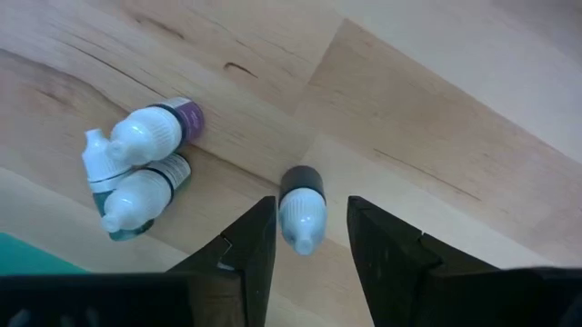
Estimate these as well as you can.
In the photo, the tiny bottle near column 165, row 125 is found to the left of the gripper.
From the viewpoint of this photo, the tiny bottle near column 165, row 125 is 9.6 centimeters away.
